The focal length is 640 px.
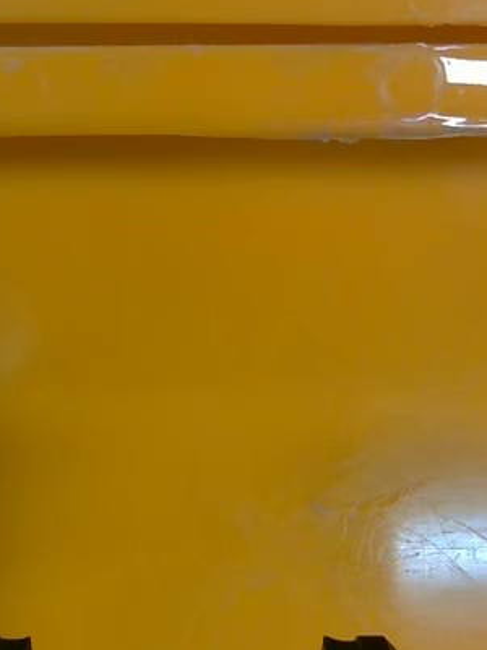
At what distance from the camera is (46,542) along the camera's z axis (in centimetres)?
22.6

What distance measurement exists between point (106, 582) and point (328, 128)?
0.616 ft

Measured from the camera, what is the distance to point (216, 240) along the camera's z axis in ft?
0.63

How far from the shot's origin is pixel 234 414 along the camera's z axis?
21.4 centimetres

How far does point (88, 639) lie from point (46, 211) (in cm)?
16.8

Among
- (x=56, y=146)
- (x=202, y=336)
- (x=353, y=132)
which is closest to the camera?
(x=353, y=132)

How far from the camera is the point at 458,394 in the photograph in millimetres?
217

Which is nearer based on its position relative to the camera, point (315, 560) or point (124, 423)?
point (124, 423)

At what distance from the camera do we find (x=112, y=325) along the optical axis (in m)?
0.20

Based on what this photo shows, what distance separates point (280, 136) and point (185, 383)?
0.348ft

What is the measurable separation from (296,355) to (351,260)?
0.04 metres

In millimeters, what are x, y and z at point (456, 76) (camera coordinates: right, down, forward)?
(38, -45, 120)

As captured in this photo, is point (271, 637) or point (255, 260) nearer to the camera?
point (255, 260)

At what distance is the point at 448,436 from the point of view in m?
0.22

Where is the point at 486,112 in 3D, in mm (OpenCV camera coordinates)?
(44, -39, 123)

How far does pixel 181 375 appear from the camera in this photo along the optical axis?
208 mm

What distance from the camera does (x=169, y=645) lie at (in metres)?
0.25

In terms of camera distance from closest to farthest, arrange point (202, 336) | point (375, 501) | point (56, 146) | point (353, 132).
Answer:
point (353, 132)
point (56, 146)
point (202, 336)
point (375, 501)

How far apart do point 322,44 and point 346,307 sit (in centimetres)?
10.0

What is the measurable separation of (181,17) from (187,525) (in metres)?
0.17

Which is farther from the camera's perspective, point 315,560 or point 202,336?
point 315,560

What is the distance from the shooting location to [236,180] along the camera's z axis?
7.39 inches

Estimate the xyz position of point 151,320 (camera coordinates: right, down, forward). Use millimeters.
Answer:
(-29, -1, 200)
